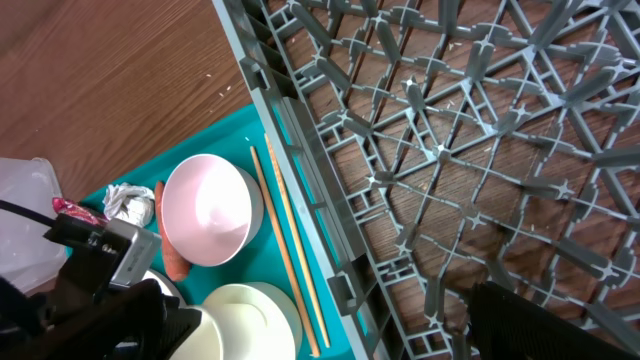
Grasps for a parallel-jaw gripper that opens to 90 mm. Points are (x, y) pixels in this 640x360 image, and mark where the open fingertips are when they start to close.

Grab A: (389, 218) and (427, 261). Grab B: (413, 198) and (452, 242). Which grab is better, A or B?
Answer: A

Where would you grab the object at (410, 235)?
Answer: [[392, 252], [417, 233]]

